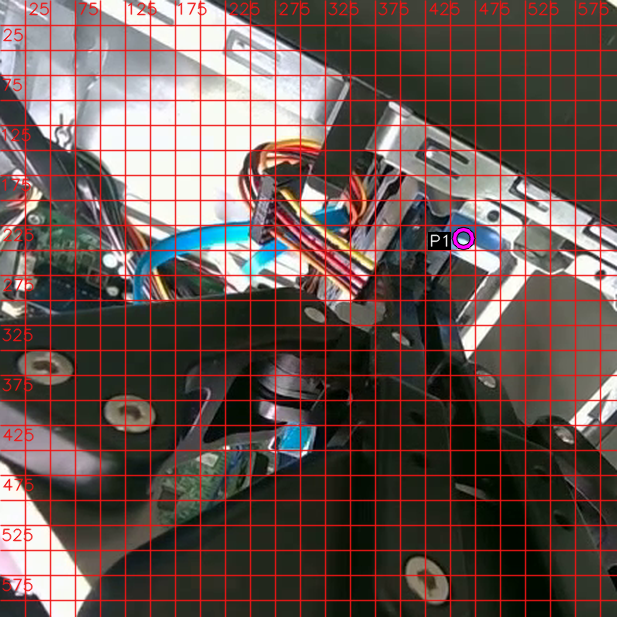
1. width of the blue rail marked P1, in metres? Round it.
0.01
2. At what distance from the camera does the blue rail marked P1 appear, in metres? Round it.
0.15
